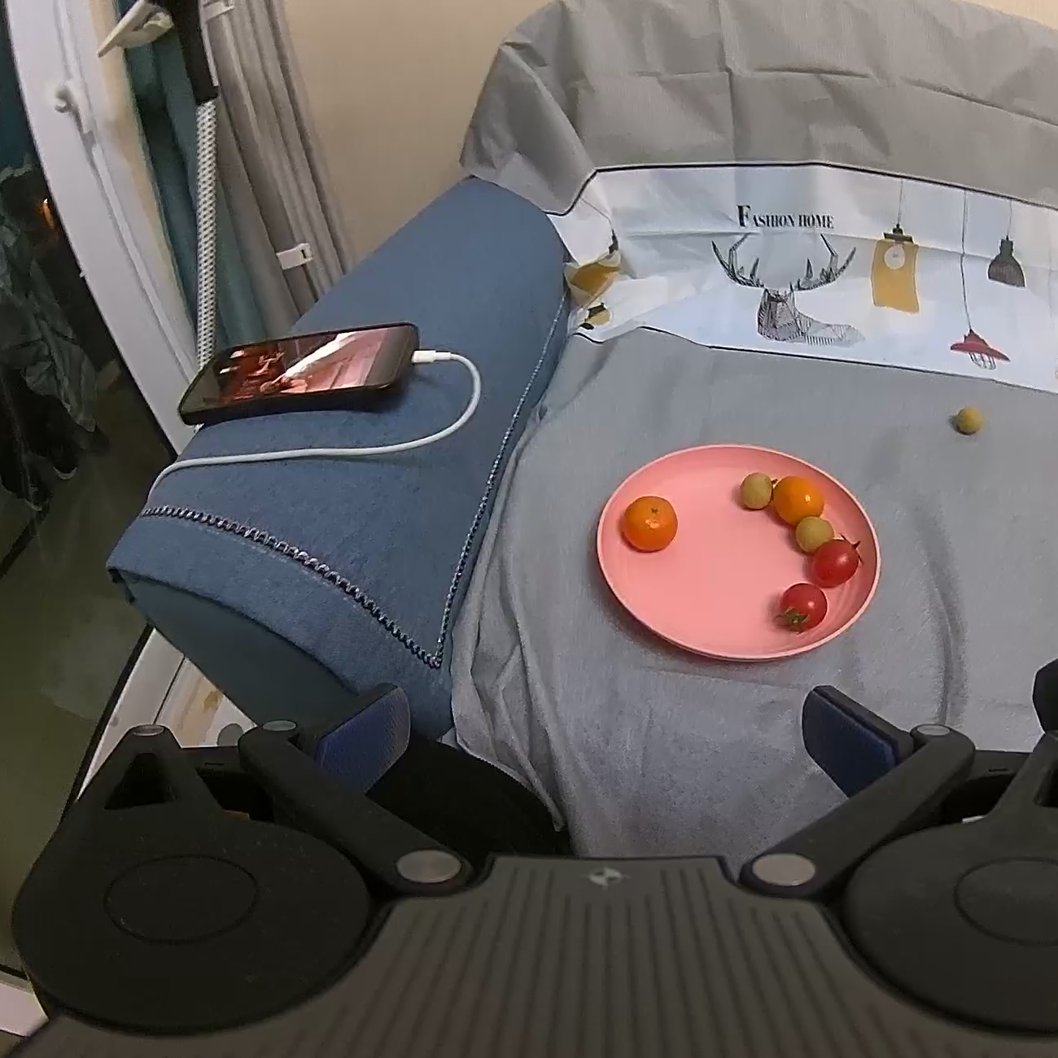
[request] Which side of centre would the phone appear on in a copy of this photo wrongly mirrored left-to-right twice, right or left?
[reply] left
[request] If the image were rotated by four quarter turns, would the phone sit on the right or left?
[reply] left
